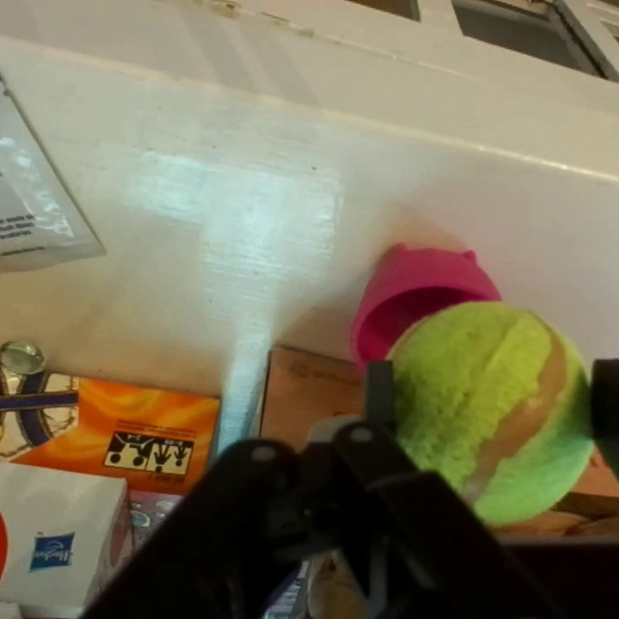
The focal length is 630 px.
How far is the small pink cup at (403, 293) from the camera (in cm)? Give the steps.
Actual size ≈ 5.0 cm
Edge pixels: (353, 319), (477, 257)
Size in the image = √((477 − 353)² + (319 − 257)²) = 139 px
Distance from the camera = focal length × actual size / size in the image = 630 × 5.0 / 139 = 22.7 cm
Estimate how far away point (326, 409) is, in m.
0.259
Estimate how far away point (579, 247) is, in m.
0.243
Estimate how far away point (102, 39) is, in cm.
19.8
